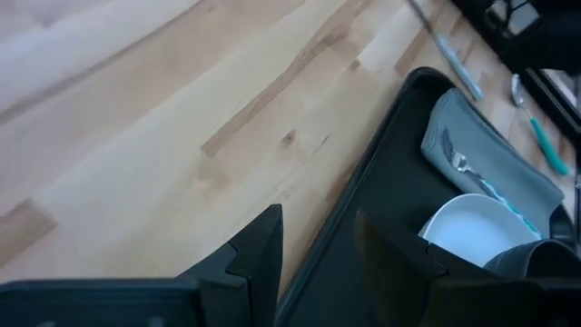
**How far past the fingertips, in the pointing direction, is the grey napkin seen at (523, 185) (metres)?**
0.283 m

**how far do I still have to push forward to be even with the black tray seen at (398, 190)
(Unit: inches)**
7.5 in

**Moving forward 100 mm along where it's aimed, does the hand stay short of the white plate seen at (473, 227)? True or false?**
true

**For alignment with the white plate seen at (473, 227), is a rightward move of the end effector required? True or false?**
true

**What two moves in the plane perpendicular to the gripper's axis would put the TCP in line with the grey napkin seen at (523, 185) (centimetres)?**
31.6 cm to the right, 11.1 cm down

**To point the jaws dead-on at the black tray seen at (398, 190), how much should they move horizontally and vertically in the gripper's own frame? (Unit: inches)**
4.0 in to the right, 3.0 in down

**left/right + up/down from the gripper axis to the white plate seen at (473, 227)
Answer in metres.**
0.201 m to the right, 0.129 m down

